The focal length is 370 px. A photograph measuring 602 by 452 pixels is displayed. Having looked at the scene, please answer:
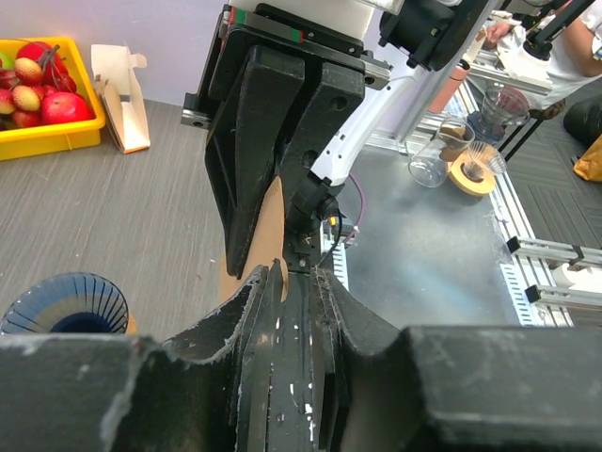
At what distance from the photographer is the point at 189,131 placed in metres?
0.73

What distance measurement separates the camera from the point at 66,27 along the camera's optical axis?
683 mm

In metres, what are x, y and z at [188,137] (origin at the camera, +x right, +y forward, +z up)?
(-0.221, 0.721, 0.176)

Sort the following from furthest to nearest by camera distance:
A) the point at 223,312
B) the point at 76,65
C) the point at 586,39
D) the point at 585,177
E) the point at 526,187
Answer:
the point at 585,177 > the point at 526,187 > the point at 586,39 > the point at 76,65 > the point at 223,312

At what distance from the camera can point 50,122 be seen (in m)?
0.58

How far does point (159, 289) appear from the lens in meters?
0.54

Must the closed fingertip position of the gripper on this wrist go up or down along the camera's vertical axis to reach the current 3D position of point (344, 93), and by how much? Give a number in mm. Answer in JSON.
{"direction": "up", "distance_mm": 74}

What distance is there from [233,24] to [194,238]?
496mm

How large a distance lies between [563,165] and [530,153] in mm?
282

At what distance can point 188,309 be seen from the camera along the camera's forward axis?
1.752 ft

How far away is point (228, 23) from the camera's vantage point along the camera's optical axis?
5.70 inches

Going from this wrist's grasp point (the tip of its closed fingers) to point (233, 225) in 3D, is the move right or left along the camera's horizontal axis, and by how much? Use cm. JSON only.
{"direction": "left", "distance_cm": 3.4}

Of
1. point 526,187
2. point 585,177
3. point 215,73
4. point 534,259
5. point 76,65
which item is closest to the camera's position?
point 215,73

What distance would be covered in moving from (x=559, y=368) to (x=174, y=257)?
585mm

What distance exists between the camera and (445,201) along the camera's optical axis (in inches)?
31.91

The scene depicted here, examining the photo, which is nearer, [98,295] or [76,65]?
[98,295]

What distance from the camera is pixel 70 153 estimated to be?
628 millimetres

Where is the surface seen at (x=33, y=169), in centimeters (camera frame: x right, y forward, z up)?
(-43.5, 59.2, 9.5)

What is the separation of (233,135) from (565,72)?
154.8 cm

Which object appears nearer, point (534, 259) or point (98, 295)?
point (98, 295)

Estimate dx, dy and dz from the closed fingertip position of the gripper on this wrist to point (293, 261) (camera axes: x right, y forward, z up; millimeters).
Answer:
(-11, 463, -37)

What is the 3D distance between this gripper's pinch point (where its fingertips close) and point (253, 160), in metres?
0.06

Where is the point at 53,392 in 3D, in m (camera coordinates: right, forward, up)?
(-0.020, 0.030, -0.013)

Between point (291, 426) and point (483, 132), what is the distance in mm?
734

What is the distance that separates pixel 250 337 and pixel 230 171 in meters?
0.14

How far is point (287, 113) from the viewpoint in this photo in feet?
0.55

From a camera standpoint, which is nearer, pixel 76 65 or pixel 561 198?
pixel 76 65
